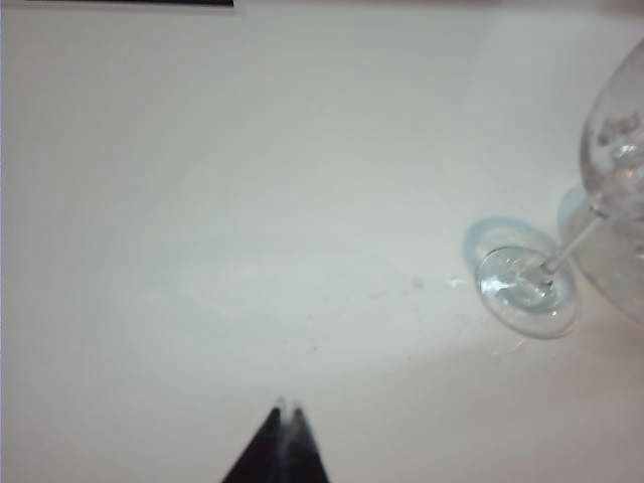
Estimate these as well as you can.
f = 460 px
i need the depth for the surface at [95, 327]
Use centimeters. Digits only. 26.1
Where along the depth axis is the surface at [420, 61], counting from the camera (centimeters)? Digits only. 49.0
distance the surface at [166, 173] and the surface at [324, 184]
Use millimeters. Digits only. 118
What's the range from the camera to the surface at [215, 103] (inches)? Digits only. 15.7
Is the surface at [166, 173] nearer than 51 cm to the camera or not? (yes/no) yes
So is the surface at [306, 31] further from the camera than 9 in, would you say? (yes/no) yes
